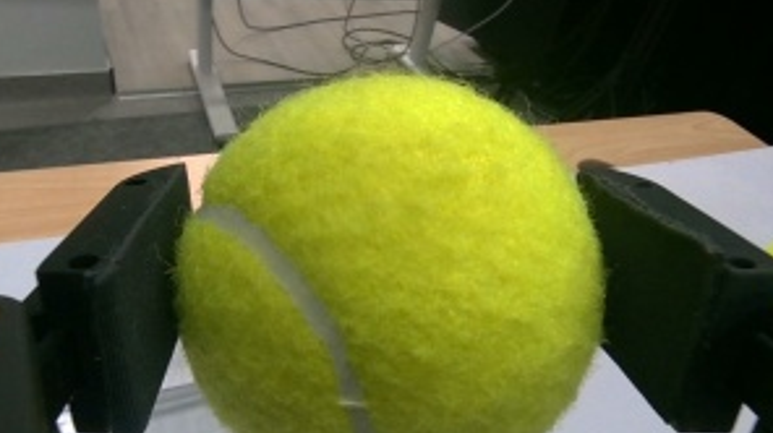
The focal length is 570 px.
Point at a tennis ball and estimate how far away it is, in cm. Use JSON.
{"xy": [387, 259], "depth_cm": 7.6}
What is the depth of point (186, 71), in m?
1.866
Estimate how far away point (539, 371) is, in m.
0.081
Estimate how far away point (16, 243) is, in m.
0.330
